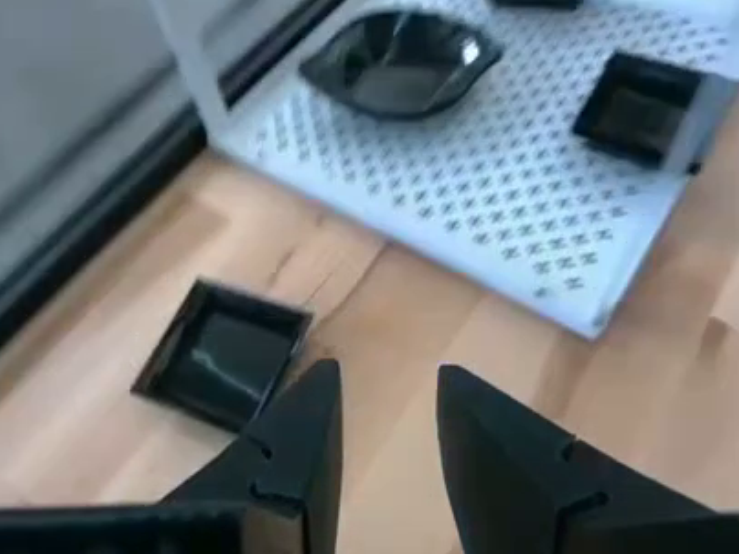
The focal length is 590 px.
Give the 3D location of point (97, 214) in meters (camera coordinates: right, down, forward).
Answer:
(-0.145, -0.033, 0.309)

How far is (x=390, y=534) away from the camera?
228 millimetres

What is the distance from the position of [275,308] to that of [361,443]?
72 mm

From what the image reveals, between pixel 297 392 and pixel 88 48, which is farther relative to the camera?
pixel 88 48

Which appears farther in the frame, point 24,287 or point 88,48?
point 88,48

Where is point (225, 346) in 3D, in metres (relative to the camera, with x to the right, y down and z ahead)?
(-0.066, 0.032, 0.267)

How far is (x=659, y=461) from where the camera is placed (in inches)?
9.22

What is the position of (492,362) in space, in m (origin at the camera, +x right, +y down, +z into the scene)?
(0.053, 0.038, 0.262)

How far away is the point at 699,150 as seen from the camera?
0.297m

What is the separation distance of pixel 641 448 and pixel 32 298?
0.289 m

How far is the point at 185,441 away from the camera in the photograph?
255 millimetres

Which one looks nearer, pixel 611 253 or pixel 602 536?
pixel 602 536

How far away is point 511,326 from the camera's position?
0.885 ft

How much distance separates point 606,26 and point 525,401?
0.243m

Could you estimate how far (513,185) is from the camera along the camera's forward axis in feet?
1.010

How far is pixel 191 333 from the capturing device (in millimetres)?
270

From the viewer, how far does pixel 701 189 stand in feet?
0.981

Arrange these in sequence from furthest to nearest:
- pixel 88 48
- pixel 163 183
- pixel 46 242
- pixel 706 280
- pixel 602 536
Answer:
pixel 88 48
pixel 163 183
pixel 46 242
pixel 706 280
pixel 602 536

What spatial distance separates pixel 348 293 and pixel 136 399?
0.111m

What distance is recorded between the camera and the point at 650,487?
0.065 metres

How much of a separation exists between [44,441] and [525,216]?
0.251 m

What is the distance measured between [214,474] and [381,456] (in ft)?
0.620

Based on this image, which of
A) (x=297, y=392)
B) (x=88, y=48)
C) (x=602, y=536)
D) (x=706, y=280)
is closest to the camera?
(x=602, y=536)
